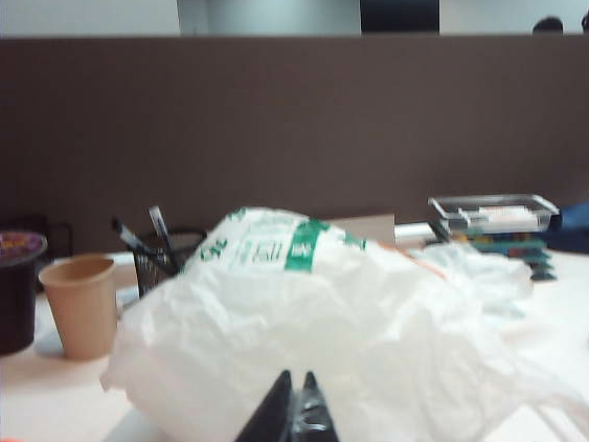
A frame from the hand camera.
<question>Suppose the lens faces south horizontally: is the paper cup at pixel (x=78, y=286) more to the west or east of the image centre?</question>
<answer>east</answer>
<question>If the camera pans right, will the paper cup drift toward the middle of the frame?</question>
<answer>no</answer>
